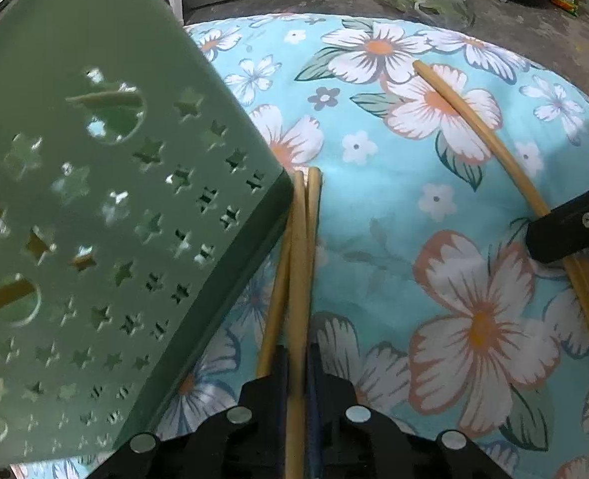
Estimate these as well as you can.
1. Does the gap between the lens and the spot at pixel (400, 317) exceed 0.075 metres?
yep
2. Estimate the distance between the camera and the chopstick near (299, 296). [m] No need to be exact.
0.11 metres
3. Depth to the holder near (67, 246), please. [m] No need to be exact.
0.07 metres
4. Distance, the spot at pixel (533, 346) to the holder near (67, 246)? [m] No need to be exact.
0.15 metres
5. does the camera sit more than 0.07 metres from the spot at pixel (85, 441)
yep
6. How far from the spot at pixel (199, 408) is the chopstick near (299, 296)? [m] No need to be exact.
0.07 metres
